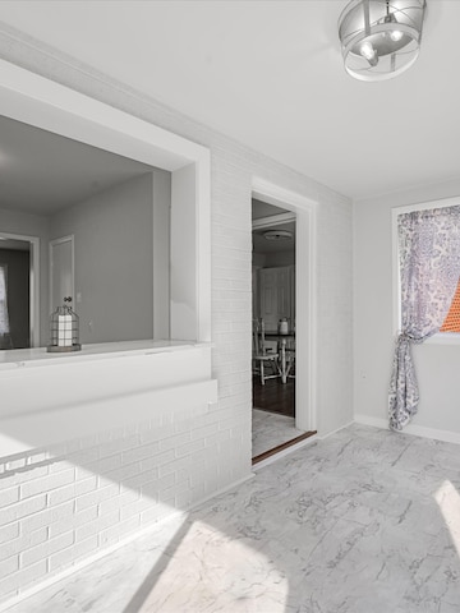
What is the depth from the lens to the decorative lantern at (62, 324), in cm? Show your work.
Edge pixels: (64, 297), (67, 352)
True size parallel to the image plane ≈ 28.5 cm
Size in the image = sqrt((67 - 64)^2 + (352 - 297)^2) = 55 px
Focal length ≈ 380 px
Distance from the camera = focal length * true size / size in the image = 380 * 28.5 / 55 = 196.9 cm
